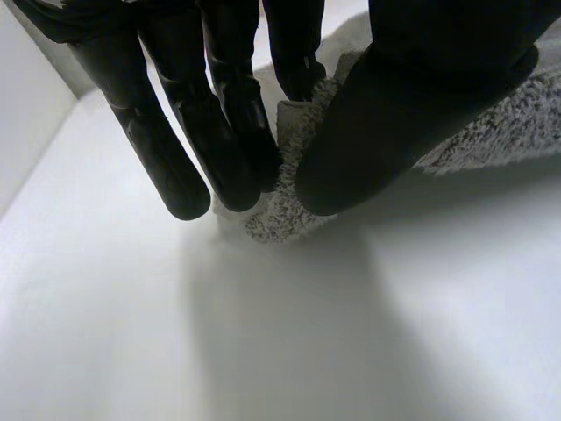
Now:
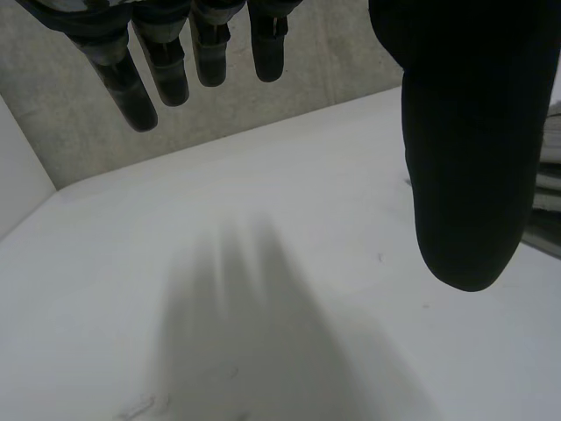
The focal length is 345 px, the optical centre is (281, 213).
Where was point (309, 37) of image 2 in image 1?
out of view
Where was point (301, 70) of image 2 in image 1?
out of view
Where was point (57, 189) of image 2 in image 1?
[77, 97]
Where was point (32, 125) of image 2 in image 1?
[41, 33]
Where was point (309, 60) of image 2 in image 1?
out of view
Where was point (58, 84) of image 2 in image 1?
out of view
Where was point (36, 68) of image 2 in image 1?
out of view
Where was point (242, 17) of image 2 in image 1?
out of view
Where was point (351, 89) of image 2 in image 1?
out of view
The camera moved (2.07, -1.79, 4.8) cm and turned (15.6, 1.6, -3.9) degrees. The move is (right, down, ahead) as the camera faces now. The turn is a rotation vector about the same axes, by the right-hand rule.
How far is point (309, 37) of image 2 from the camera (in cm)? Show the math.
Same point in image 1: out of view, so can't triangulate
Depth ≈ 64.5 cm
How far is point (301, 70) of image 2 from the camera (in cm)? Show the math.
Same point in image 1: out of view, so can't triangulate
Depth ≈ 66.6 cm
